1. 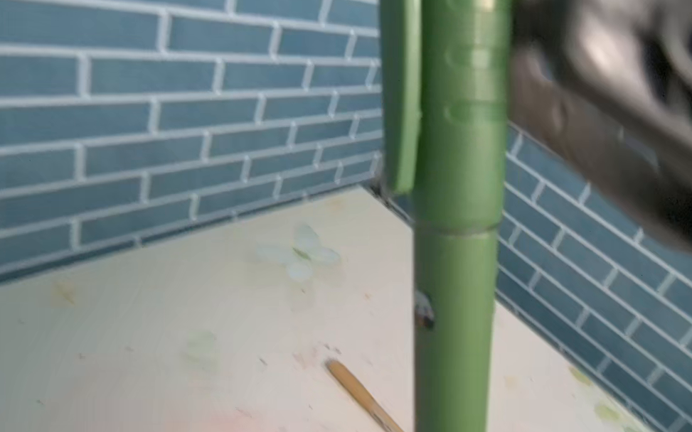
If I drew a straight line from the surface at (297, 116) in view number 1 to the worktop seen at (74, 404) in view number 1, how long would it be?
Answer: About 0.372 meters.
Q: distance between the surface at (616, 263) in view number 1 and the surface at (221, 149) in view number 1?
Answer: About 0.553 meters.
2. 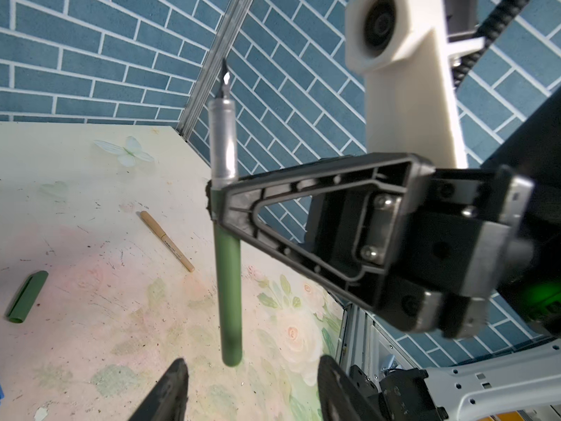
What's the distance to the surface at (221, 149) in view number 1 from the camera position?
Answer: About 0.605 meters.
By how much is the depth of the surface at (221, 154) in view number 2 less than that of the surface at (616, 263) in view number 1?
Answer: 0.553 meters.
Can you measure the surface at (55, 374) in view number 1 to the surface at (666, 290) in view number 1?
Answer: About 0.695 meters.
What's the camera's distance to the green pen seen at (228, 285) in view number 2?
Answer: About 0.091 meters.
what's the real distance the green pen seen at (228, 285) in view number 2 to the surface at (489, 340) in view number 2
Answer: About 0.792 meters.
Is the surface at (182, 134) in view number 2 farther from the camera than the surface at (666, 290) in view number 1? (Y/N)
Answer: Y.
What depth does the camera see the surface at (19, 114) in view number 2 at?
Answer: About 0.365 meters.
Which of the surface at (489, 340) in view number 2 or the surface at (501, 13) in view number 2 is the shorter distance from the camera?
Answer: The surface at (501, 13) in view number 2.
